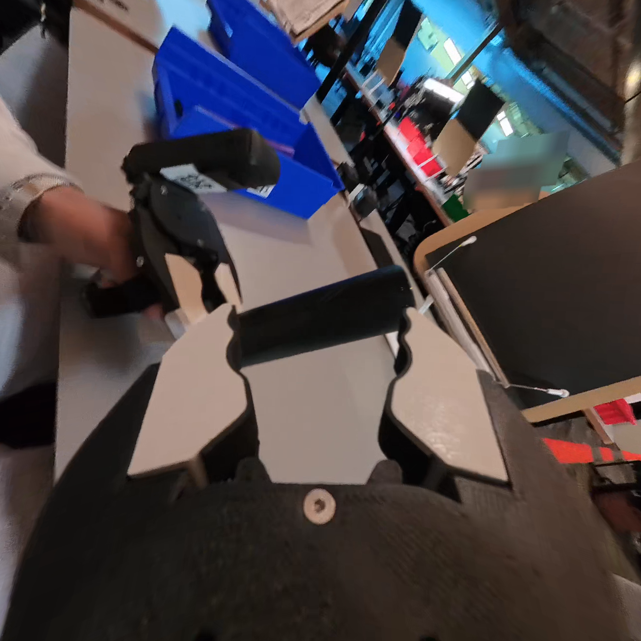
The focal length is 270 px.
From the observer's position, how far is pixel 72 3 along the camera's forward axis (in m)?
0.451

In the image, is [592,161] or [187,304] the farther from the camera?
[592,161]

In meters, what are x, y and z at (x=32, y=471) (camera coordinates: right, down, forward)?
(-0.271, 0.143, 0.254)

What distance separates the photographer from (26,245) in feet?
0.679

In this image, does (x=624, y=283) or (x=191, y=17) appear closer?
(x=624, y=283)

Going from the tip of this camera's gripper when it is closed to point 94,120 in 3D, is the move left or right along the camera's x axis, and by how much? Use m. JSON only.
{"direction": "left", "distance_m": 0.297}

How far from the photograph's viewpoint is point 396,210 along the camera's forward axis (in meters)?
2.402

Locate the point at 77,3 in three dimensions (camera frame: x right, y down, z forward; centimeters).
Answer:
(-40.7, -53.2, 45.1)

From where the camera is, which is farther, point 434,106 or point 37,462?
point 434,106

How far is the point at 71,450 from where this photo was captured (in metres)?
0.197

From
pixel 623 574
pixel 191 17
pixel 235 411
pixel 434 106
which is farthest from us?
pixel 623 574

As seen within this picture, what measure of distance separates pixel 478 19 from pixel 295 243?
24.802 feet

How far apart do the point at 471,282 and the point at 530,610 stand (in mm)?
476

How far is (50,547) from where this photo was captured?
4.8 centimetres

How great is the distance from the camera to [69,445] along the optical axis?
19.7cm

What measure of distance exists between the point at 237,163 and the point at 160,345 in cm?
19.1

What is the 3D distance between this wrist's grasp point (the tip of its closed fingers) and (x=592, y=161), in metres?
7.053

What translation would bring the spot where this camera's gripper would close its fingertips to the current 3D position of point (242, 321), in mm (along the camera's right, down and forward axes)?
(-58, 8, 53)

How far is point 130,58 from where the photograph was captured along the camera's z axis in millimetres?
464

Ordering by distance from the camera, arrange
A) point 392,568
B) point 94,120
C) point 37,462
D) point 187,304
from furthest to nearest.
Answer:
1. point 94,120
2. point 37,462
3. point 187,304
4. point 392,568

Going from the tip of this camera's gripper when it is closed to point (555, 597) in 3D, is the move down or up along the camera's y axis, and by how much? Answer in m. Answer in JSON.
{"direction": "down", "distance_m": 0.051}

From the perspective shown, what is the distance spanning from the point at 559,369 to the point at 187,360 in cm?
47.9

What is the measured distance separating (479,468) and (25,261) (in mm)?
316

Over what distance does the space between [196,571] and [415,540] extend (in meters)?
0.036

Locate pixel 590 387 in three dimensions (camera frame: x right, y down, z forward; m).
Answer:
(0.361, 0.090, 0.360)

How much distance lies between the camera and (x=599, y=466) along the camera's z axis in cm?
377.1

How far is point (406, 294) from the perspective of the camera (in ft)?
0.537
